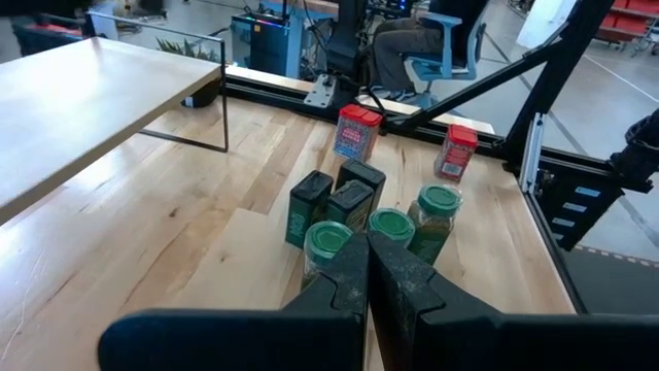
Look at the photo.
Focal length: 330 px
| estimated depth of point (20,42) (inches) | 88 |
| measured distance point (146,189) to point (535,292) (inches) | 21 |
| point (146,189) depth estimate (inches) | 18 |
